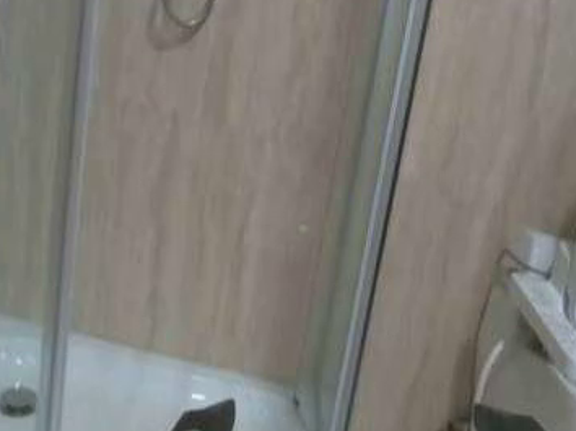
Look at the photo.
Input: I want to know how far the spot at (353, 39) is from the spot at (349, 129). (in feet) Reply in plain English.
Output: Straight line: 0.5 ft.
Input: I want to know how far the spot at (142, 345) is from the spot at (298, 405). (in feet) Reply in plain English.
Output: Straight line: 1.3 ft.
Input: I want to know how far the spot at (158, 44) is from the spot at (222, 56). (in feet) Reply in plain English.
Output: Straight line: 0.5 ft.
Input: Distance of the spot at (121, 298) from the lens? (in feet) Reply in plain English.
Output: 4.3 ft.
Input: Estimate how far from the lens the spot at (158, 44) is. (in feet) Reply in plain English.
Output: Somewhere near 4.1 ft.
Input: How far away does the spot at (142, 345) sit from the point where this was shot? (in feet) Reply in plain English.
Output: Estimated at 4.4 ft.
